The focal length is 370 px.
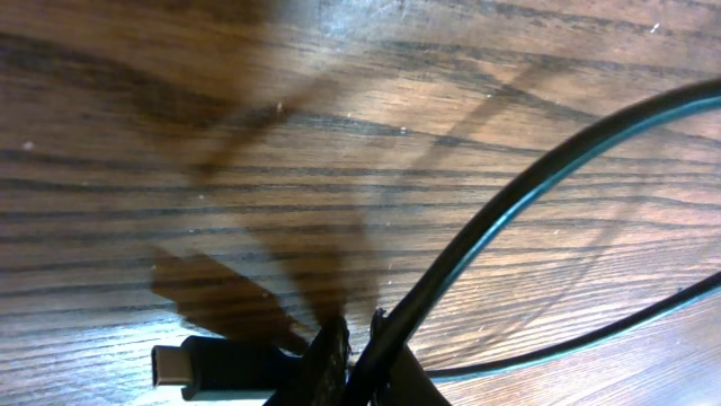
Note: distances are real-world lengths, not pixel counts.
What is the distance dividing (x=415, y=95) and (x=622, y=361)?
0.223 meters

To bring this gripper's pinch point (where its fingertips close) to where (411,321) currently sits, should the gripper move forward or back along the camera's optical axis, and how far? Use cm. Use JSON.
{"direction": "back", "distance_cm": 2.4}

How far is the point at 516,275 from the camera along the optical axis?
11.5 centimetres

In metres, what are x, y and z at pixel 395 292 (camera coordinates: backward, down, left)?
(-0.097, 0.023, -0.009)

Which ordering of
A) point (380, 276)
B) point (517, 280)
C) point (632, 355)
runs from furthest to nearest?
point (632, 355) > point (517, 280) > point (380, 276)

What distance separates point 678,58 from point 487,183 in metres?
0.056

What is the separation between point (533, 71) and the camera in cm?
7.5

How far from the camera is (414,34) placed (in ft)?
0.202

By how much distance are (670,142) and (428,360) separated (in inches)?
3.94

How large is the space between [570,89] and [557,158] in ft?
0.063

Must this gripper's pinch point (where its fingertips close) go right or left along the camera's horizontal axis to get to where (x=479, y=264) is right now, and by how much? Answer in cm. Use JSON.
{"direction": "right", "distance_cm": 3.4}

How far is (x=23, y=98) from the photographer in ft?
0.156

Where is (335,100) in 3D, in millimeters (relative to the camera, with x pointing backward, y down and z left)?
(-63, -18, 5)

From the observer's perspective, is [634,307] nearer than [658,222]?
No

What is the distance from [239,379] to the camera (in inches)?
3.05

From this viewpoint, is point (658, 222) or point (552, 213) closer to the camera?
point (552, 213)

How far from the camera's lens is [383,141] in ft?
0.233

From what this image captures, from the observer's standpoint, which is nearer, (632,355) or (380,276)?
(380,276)

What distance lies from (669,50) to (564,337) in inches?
4.69

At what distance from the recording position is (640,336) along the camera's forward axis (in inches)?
7.61

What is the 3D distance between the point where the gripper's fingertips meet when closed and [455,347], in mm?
48

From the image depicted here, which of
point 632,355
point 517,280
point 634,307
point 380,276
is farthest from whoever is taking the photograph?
point 632,355

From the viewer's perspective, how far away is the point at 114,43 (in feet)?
0.157

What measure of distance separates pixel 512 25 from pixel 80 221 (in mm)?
82

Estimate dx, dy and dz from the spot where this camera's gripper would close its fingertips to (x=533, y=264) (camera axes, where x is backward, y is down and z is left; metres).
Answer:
(-0.020, -0.015, -0.055)

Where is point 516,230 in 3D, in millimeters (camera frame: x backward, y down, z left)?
(-102, 7, -43)

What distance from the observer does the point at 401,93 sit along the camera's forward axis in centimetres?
6.7
